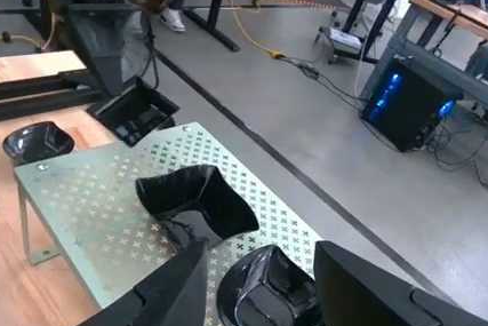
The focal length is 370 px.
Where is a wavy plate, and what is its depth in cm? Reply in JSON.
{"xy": [196, 205], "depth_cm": 34.7}
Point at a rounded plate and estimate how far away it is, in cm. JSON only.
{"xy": [266, 303], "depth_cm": 29.8}
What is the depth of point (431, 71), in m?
2.650
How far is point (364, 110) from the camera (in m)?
2.928
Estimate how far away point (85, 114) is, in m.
0.633
